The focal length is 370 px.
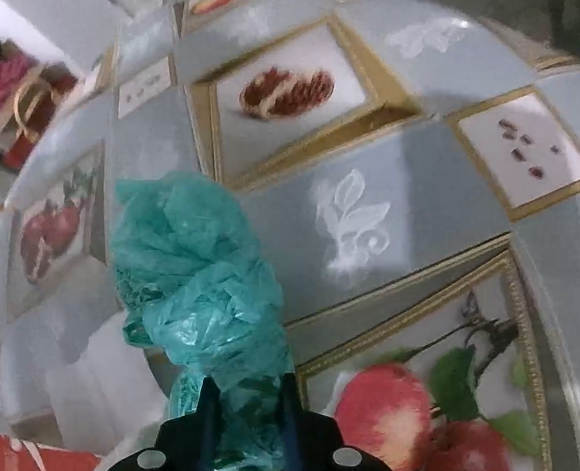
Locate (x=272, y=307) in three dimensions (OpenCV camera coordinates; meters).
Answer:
(-0.005, 0.023, 0.119)

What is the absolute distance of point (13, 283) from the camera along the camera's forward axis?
0.254 m

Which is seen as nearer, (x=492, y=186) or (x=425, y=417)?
(x=425, y=417)

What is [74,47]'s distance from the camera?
3.113 feet

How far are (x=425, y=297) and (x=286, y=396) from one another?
81 millimetres

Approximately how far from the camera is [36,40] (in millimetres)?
853

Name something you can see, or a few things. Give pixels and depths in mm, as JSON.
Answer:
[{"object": "crumpled teal plastic bag", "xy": [199, 275], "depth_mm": 114}]

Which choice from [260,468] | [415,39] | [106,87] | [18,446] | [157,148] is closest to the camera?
[260,468]

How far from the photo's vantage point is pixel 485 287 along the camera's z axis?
144 millimetres

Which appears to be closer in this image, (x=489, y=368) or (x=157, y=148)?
(x=489, y=368)

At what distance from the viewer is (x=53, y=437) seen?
0.180 meters

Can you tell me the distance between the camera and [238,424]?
0.103 meters

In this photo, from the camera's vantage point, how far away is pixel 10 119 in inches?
33.62

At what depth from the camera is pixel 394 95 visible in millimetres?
202

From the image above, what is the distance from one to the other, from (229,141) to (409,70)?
0.123m

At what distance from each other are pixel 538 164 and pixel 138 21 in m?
0.461

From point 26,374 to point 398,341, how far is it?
254 millimetres

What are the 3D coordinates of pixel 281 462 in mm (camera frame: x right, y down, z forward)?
(-1, 74, 105)
